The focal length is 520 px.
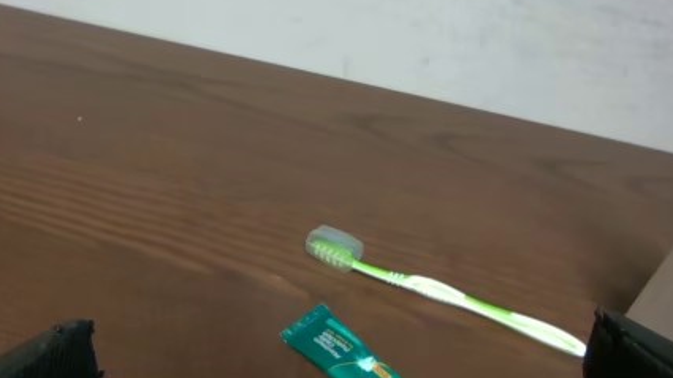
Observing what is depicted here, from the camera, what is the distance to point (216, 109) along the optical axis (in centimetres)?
50.6

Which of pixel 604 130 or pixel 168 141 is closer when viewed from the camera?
pixel 168 141

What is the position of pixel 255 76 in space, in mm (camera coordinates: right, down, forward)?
(-93, -130, 584)

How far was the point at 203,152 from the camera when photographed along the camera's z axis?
0.442m

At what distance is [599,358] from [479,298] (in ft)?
0.886

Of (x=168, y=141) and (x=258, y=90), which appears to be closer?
(x=168, y=141)

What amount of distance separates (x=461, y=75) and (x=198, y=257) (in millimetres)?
393

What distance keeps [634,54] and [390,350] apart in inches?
17.97

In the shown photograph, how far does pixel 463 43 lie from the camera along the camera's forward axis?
578 mm

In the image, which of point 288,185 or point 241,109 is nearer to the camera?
point 288,185

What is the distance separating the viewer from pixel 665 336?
297 mm

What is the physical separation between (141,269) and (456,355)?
200 millimetres

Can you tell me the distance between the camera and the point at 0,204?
34.7cm

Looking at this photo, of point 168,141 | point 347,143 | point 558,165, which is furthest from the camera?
point 558,165

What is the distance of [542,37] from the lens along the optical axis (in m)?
0.561

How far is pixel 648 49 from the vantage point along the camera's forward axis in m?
0.552

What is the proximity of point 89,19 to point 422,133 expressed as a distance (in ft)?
1.428

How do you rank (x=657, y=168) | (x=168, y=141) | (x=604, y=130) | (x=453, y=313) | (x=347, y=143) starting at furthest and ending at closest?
(x=604, y=130) > (x=657, y=168) > (x=347, y=143) > (x=168, y=141) > (x=453, y=313)

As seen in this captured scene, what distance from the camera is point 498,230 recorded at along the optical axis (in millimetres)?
425

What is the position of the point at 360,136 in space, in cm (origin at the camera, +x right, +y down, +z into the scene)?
(2.3, -5.2, 51.1)

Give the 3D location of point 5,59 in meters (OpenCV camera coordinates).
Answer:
(-0.343, -0.134, 0.517)

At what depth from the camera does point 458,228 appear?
416 mm

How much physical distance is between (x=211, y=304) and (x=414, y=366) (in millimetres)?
124
